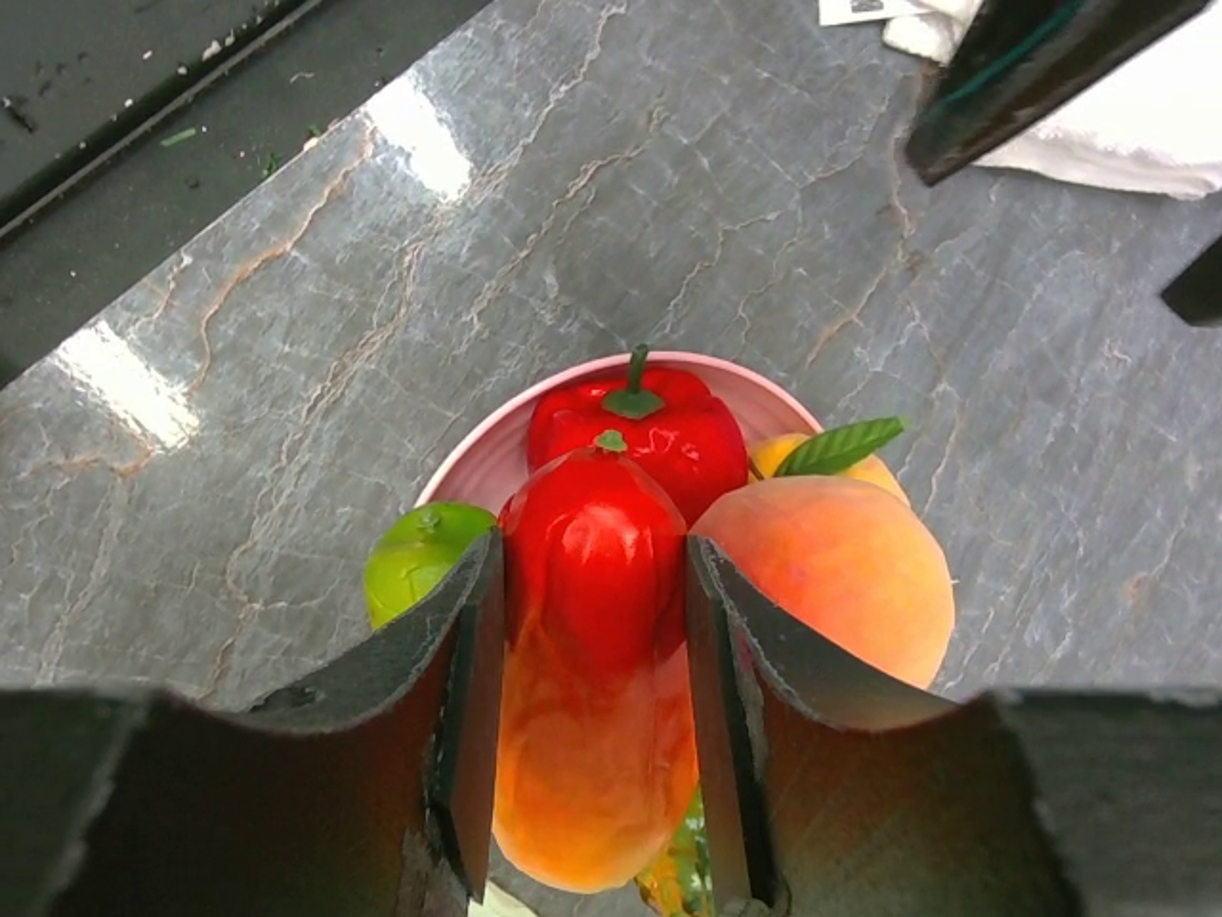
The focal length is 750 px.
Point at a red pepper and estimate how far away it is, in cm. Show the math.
Location: (680, 430)
Edges: (546, 393), (747, 462)
Span in pixels = √((747 - 546)² + (462 - 393)²) = 213 px
Actual span ≈ 7.1 cm
Depth = focal length × actual span / span in pixels = 750 × 7.1 / 213 = 25.0 cm
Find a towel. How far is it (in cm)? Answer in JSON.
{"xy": [1142, 132], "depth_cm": 31.1}
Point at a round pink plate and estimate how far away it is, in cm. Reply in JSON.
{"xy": [482, 472], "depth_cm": 25.9}
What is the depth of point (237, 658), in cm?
26.1
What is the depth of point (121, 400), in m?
0.235
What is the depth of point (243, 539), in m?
0.255
